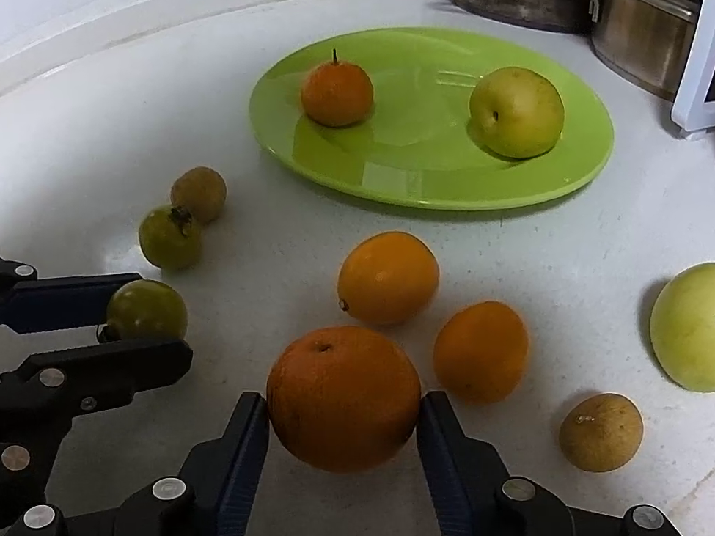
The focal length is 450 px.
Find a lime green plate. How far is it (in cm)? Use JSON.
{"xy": [415, 155], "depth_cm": 23.1}
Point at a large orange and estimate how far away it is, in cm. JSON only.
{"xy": [342, 391], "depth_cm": 10.4}
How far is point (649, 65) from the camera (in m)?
0.282
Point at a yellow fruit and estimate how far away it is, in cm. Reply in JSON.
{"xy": [484, 344], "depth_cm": 13.4}
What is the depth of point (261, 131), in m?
0.229
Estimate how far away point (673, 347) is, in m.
0.132
